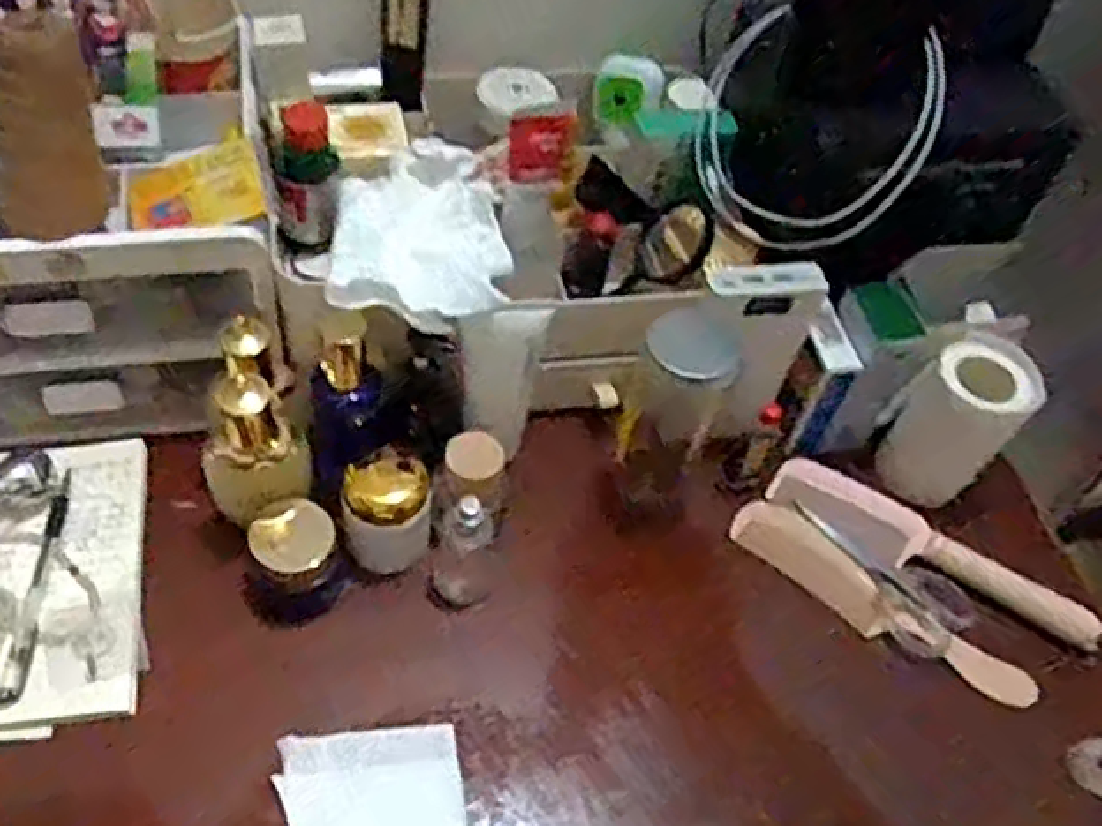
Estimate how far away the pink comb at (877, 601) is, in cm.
66.7
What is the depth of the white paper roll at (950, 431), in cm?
69.1
